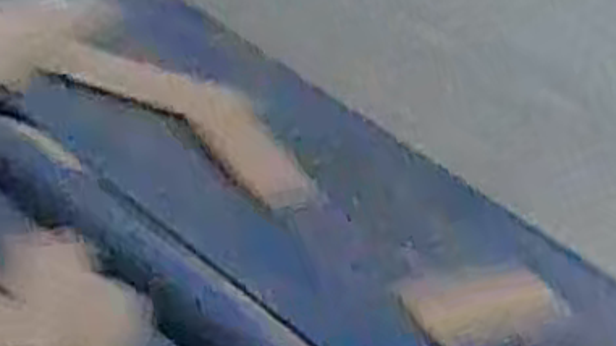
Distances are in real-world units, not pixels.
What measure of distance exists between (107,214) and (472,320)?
0.200 meters

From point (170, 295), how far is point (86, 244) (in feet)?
0.172

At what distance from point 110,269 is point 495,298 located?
0.664 ft

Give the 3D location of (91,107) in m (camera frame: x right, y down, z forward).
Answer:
(-0.130, -0.039, 0.667)

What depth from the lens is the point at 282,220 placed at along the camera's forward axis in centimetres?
65.0

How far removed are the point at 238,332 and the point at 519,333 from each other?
5.84 inches

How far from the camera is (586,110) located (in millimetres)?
1199

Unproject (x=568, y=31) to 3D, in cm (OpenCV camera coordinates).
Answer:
(24.1, -13.1, 105.4)

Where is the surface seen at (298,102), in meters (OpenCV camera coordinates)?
(-0.006, -0.042, 0.677)

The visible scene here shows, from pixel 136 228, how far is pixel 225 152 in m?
0.098

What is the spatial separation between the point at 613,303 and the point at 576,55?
55.8 cm

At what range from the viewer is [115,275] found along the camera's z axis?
0.567 metres

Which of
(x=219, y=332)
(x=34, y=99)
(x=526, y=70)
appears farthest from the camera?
(x=526, y=70)

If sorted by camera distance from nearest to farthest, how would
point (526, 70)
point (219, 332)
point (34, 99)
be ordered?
point (219, 332), point (34, 99), point (526, 70)

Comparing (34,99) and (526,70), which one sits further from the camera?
(526,70)

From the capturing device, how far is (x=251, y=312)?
1.825 ft

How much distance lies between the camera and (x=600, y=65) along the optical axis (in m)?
1.092

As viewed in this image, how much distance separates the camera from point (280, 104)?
67.3 cm

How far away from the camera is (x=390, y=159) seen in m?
0.677

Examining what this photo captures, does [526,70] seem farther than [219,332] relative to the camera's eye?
Yes

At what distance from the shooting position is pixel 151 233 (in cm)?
58.7

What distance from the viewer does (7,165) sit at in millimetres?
618
